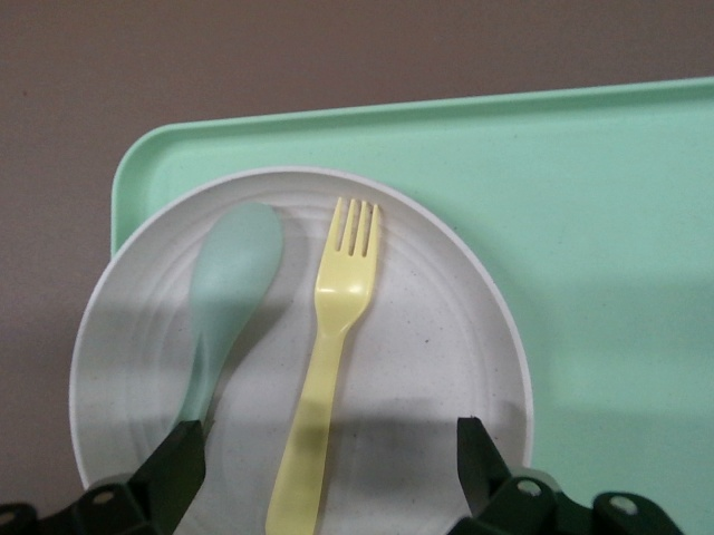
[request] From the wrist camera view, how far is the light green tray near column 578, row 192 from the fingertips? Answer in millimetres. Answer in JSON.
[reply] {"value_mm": 142}
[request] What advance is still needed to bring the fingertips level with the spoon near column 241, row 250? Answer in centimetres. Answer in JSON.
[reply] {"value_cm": 2.7}
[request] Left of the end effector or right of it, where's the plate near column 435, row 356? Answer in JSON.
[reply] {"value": "right"}
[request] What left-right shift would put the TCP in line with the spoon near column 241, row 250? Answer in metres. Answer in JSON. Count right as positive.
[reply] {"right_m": -0.039}
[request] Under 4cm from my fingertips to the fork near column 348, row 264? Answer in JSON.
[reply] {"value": false}
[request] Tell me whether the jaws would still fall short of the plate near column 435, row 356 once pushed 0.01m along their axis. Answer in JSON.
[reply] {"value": true}
